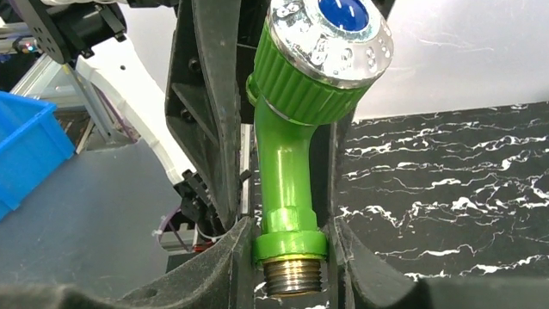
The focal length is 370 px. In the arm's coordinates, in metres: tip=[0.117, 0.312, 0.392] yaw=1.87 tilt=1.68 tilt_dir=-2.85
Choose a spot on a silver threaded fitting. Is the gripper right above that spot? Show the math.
Silver threaded fitting: at (291, 275)
Where the gripper would land: (291, 226)
Gap right in the picture ≈ 0.001 m
Gap up in the picture ≈ -0.027 m
Picture right, in the arm's axes = (cos(yaw), sin(yaw)) = (cos(1.87), sin(1.87)) = (-0.295, 0.956)
Picture up, in the arm's axes = (-sin(yaw), cos(yaw)) = (-0.956, -0.295)
Move = gap right * picture right + gap up * picture up = 0.001 * (-0.295, 0.956) + (-0.027) * (-0.956, -0.295) = (0.026, 0.009) m
Target = tip + move = (0.117, 0.312) + (0.026, 0.009) = (0.143, 0.321) m
Length of the move = sqrt(0.026^2 + 0.009^2) = 0.028 m
Lined up (within 0.02 m)? 0.028 >= 0.02, so no
